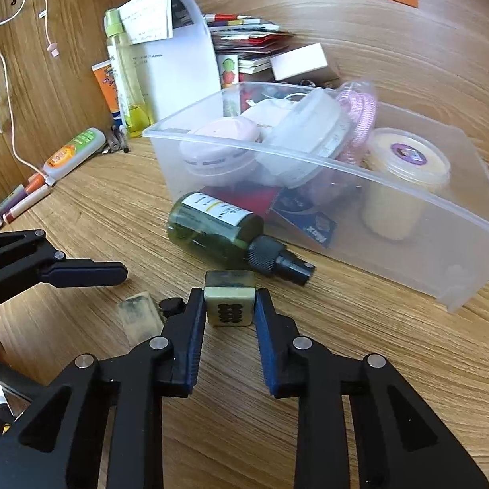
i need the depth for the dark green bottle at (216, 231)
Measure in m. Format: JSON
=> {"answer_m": 0.139}
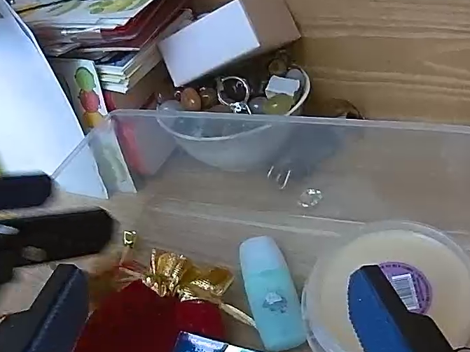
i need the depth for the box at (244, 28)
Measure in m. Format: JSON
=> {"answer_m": 0.252}
